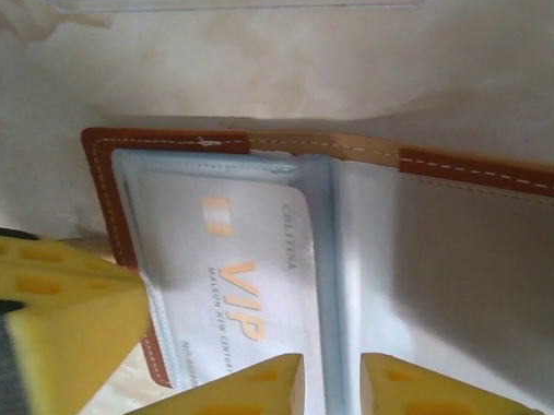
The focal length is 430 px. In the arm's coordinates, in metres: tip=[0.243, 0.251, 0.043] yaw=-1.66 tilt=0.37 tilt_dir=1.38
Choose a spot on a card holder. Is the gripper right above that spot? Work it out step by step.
Card holder: pixel (518, 277)
Spot straight below the gripper: (371, 298)
Gap right in the picture: about 0.036 m
Gap up in the picture: about 0.014 m
Picture right, in the arm's axes = (cos(yaw), sin(yaw)) = (cos(-1.66), sin(-1.66)) = (-0.089, -0.996)
Picture up, in the arm's axes = (-sin(yaw), cos(yaw)) = (0.996, -0.089)
Move = gap right * picture right + gap up * picture up = 0.036 * (-0.089, -0.996) + 0.014 * (0.996, -0.089) = (0.011, -0.037) m
Goal = tip + move = (0.243, 0.251) + (0.011, -0.037) = (0.254, 0.214) m
Length of the move = sqrt(0.011^2 + (-0.037)^2) = 0.039 m
Lined up (within 0.02 m)? 0.039 >= 0.02, so no
